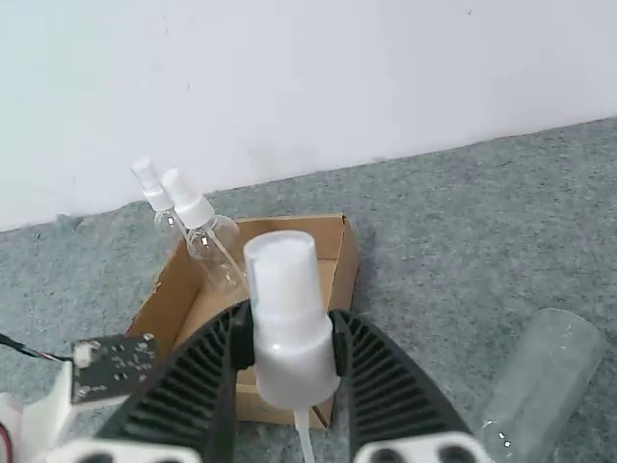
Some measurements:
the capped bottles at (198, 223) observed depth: 38.2 cm
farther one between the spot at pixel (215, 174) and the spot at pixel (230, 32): The spot at pixel (215, 174)
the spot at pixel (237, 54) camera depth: 52.1 cm
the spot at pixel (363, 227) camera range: 51.2 cm
